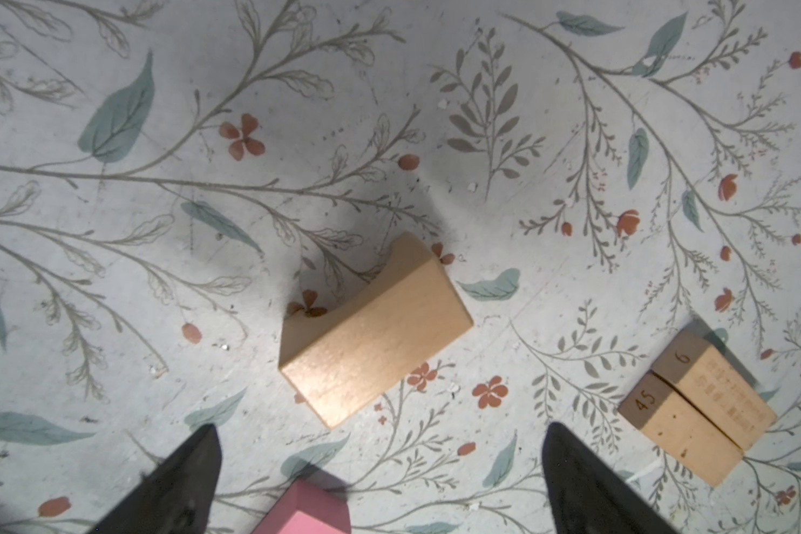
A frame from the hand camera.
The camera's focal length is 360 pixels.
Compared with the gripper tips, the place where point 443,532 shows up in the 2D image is lower.
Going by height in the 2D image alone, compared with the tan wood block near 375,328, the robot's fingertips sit lower.
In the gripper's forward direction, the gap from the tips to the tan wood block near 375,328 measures 1.2 inches.
